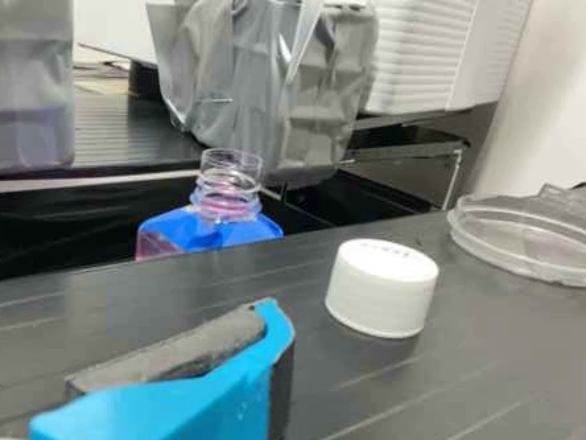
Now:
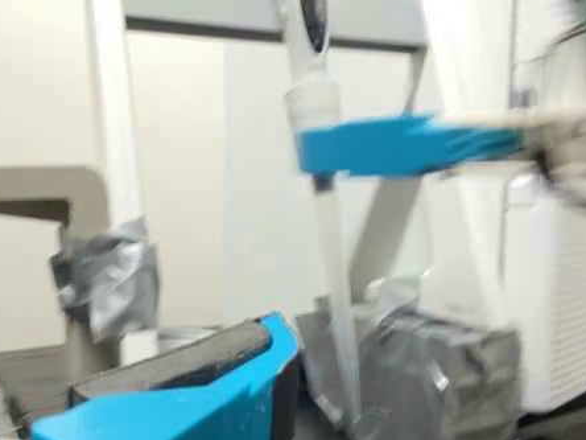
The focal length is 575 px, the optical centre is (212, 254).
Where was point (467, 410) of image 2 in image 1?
[309, 95]
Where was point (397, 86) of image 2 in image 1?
out of view
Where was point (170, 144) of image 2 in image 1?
out of view
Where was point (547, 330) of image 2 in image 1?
[404, 26]
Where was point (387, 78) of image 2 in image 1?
out of view
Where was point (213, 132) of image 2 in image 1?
out of view
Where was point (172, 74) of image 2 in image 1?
out of view
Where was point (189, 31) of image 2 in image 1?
out of view
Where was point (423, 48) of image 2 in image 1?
out of view
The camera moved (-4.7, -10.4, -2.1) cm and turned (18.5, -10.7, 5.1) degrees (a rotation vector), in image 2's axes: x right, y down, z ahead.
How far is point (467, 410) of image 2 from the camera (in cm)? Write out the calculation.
Match in image 1: (309, 95)
Lens distortion: small
Without the rotation = (309, 95) rotated by (-18.5, 10.7, -5.1) degrees = (412, 269)
Parallax in y = 269 - 410 = -141 px
Pixels from centre = 269 - 254 = 15 px
Depth = (focal length × move down - pixels from centre × move ahead) / parallax = (575 × (-10.4) - 15 × (-2.1)) / (-141) = (-5980 - (-31.5)) / (-141) = -5948.5 / (-141) = 42.2 cm
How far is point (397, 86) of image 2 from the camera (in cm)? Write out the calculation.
Match in image 1: out of view, so can't triangulate
Estimated depth ≈ 51.3 cm
